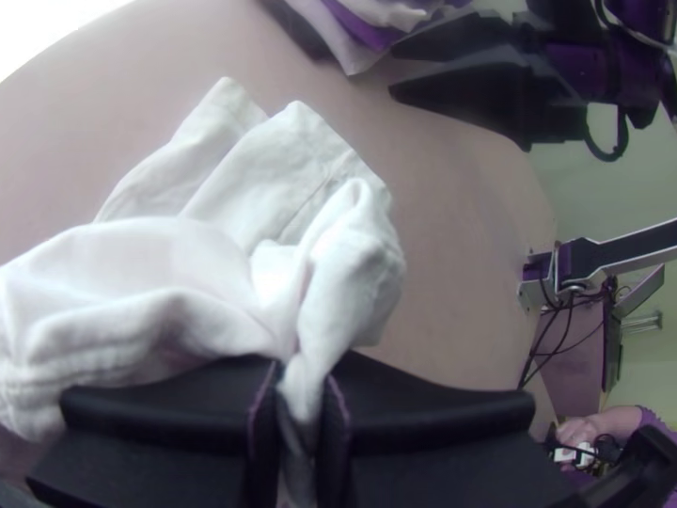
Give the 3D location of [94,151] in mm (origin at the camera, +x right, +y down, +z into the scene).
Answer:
(-189, -83, 194)

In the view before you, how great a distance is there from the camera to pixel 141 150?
21.5 cm

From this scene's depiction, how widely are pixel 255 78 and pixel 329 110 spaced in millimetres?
86

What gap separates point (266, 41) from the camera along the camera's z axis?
29.8 centimetres

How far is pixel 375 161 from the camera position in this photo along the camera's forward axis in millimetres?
343

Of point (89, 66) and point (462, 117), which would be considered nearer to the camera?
point (462, 117)

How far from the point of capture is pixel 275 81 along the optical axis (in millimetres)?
293

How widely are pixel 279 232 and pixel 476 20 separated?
221 millimetres

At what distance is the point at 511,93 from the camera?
0.455ft

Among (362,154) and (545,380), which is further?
(545,380)

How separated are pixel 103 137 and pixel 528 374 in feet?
2.196

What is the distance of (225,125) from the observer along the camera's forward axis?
228 millimetres

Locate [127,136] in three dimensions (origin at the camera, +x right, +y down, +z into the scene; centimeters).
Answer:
(-16.7, -9.7, 21.0)

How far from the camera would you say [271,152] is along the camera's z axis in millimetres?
235

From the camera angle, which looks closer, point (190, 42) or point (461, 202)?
point (190, 42)

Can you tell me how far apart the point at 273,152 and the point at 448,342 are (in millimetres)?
285

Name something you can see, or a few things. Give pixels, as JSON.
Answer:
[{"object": "t-shirt", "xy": [141, 274]}]

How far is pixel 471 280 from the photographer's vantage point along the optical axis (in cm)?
40.3
